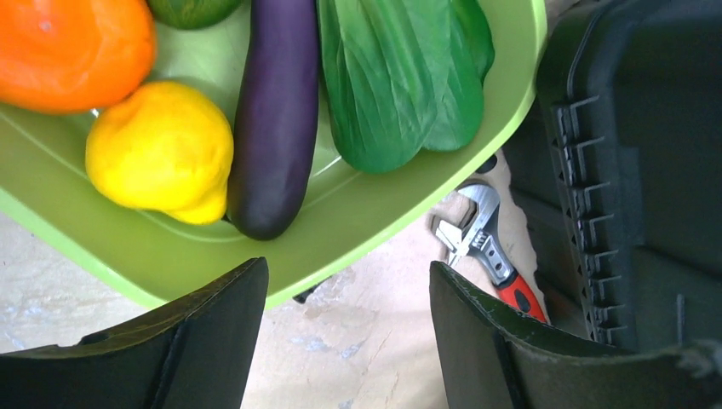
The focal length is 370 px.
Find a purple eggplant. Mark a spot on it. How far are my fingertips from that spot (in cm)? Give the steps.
Where the fingertips would meet: pixel (347, 267), depth ≈ 14.8 cm
Purple eggplant: pixel (277, 111), depth ≈ 21.2 cm
Ahead = object depth - fingertip depth = 21.2 - 14.8 = 6.4 cm
Right of the fingertips ≈ -4.4 cm
Down from the fingertips ≈ -7.9 cm
Straight-line distance = √(ahead² + right² + down²) = √(6.4² + (-4.4)² + (-7.9)²) = 11.1 cm
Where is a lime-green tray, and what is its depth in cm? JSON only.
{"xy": [154, 256], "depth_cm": 20.6}
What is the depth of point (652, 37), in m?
0.17
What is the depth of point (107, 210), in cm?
19.6
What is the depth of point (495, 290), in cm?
39.0
